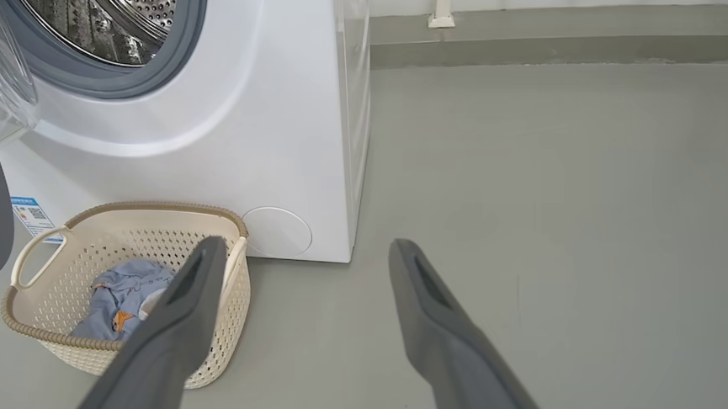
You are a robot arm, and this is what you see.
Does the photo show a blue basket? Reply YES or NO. NO
From where this photo was taken, how far away is the basket (inches)? 21.6
